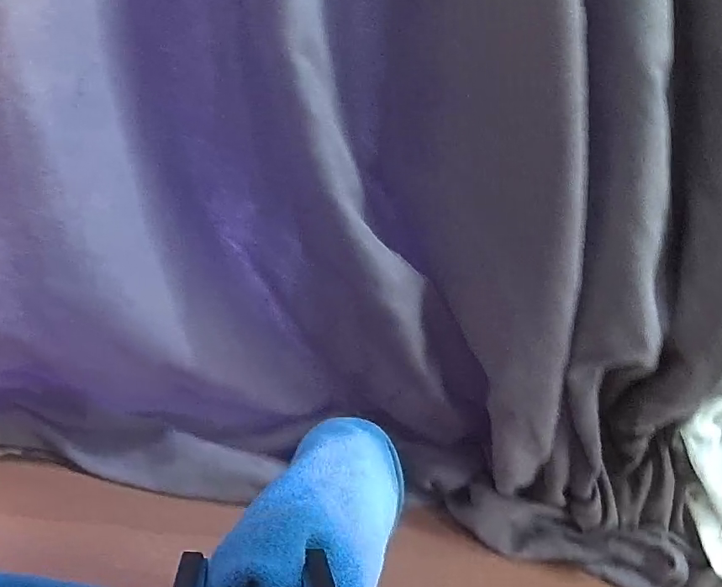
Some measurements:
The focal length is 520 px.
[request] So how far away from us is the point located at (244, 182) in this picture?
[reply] around 0.360 metres
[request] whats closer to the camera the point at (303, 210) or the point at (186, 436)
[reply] the point at (303, 210)
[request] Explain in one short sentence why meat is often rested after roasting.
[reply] Resting helps the meat keep its juices when it is cut.
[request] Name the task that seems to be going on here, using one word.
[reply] Manipulation
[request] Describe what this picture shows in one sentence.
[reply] A rounded, fuzzy blue object sits at the edge of a large piece of draped, wrinkled grey fabric with a purple tint, above an orange-brown surface.
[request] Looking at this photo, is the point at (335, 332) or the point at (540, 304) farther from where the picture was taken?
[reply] the point at (335, 332)
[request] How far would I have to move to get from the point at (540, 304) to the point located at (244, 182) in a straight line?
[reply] around 0.214 metres
